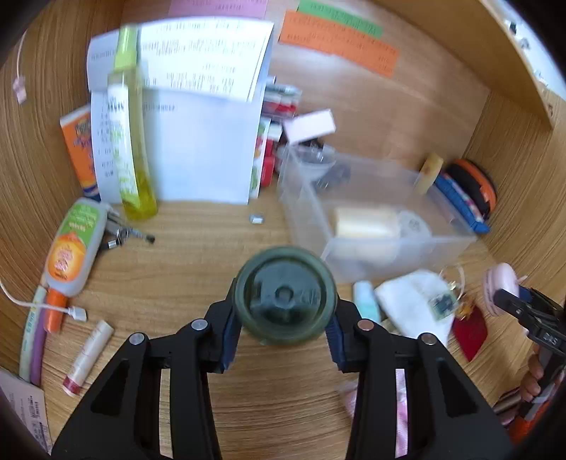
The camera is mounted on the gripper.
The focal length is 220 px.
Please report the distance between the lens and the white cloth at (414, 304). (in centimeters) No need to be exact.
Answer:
around 17 centimeters
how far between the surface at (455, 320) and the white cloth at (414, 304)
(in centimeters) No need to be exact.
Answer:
around 9 centimeters
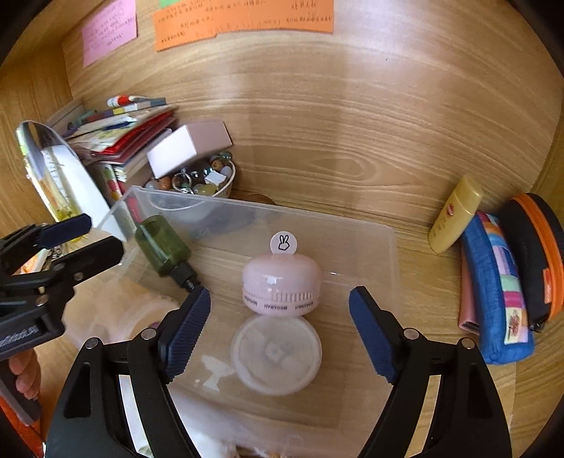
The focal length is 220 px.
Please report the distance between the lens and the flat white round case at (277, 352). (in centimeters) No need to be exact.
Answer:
around 13 centimeters
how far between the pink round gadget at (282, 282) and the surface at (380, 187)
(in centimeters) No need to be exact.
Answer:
around 17 centimeters
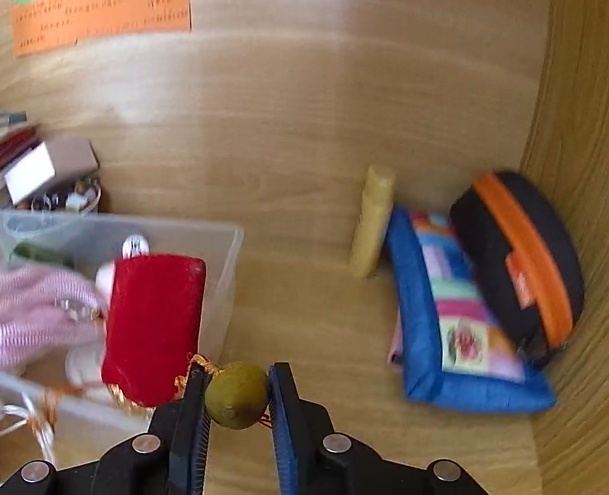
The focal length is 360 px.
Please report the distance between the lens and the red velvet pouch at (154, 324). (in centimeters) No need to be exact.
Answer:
around 13 centimeters
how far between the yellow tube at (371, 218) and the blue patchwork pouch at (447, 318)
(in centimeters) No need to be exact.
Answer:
around 11 centimeters
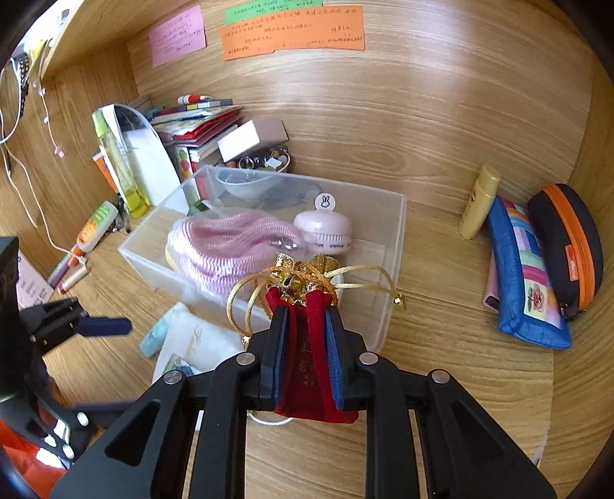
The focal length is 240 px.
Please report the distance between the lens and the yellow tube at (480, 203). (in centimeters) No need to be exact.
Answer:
around 22 centimeters
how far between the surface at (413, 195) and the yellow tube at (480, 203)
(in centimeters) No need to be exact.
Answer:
around 11 centimeters
